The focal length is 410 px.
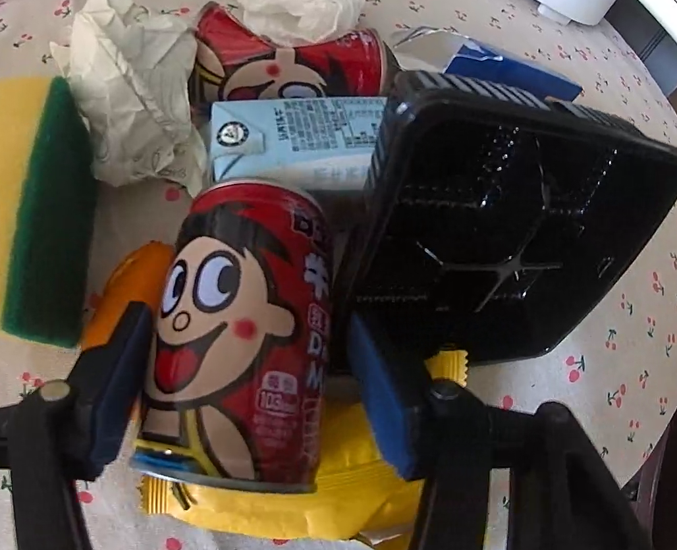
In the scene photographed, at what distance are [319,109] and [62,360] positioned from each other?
136mm

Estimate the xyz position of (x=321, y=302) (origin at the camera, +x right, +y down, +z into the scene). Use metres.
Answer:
(-0.004, 0.007, 0.108)

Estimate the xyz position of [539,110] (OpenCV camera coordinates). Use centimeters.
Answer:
(4.7, -3.3, 7.7)

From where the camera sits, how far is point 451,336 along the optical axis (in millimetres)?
157

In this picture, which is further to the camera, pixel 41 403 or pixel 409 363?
pixel 409 363

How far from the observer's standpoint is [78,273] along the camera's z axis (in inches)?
5.01

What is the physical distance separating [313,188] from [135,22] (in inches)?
3.40

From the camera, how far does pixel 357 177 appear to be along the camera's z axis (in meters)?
0.13

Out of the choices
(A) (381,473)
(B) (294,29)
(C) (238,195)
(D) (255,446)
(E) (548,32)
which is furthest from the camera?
(E) (548,32)

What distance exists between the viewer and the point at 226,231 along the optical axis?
0.333ft

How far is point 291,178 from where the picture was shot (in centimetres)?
12.4

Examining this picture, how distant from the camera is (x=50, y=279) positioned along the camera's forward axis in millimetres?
103

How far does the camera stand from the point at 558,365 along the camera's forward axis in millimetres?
178

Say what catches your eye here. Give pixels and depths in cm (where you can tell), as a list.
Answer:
- yellow snack wrapper (305, 502): 11.9 cm
- black plastic tray (510, 219)
- red cartoon drink can (246, 337): 9.0 cm
- yellow-green sponge (22, 212): 8.6 cm
- blue milk carton (299, 143): 12.5 cm

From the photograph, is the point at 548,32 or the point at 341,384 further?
the point at 548,32

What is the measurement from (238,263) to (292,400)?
0.04 m

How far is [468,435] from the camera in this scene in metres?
0.07

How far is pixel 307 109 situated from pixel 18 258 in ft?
0.34
